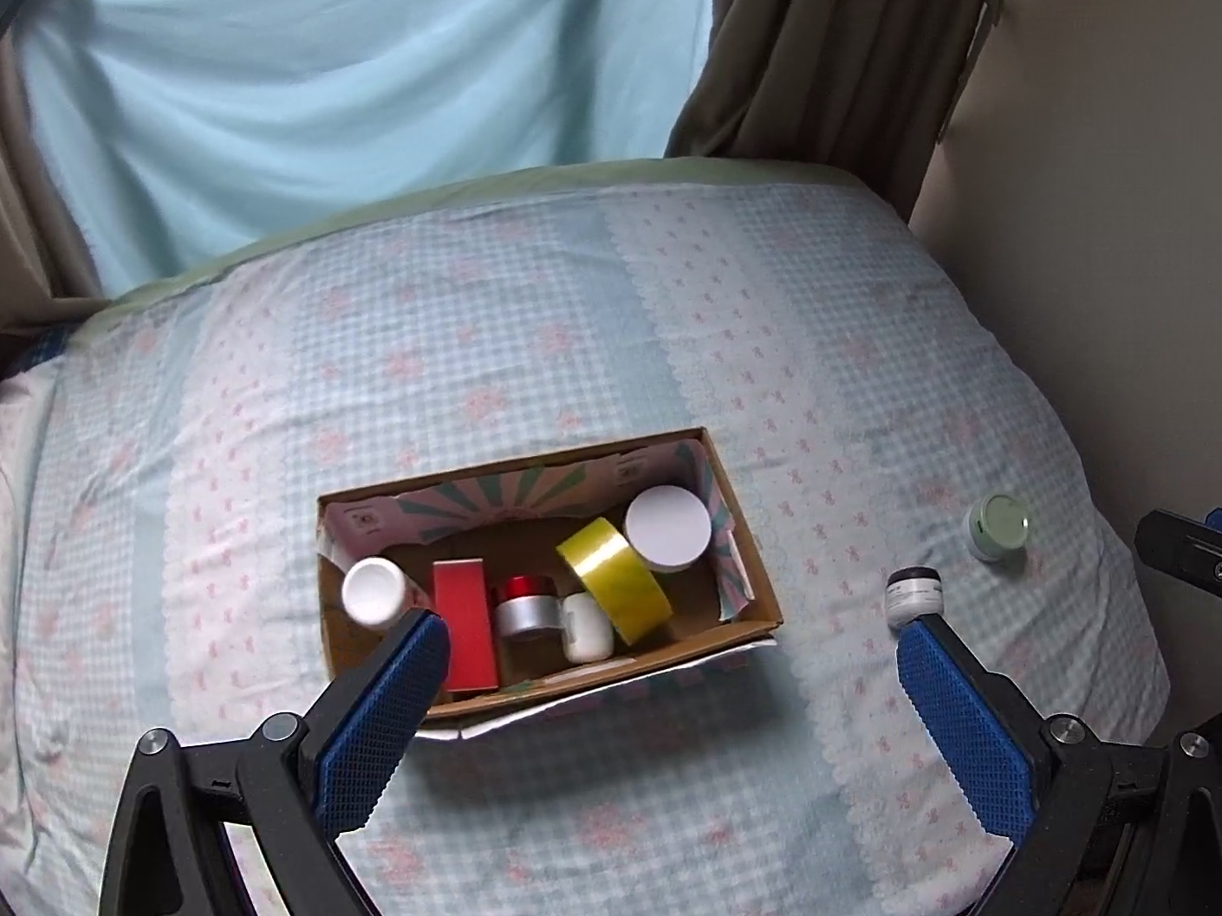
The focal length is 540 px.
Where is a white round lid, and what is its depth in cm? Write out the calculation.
Location: (667, 527)
Opposite edges: (642, 492), (696, 561)
Apparent span = √((696 − 642)² + (561 − 492)²) = 88 px
Real span ≈ 7.1 cm
Distance = focal length × real span ÷ apparent span = 540 × 7.1 ÷ 88 = 43.6 cm
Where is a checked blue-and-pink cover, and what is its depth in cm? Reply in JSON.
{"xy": [589, 842], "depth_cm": 33.6}
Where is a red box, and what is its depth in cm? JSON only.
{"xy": [463, 621], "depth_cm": 37.2}
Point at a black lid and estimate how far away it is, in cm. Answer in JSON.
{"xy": [914, 574], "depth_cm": 44.9}
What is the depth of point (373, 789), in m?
0.071
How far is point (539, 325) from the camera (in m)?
0.565
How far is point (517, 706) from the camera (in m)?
0.309
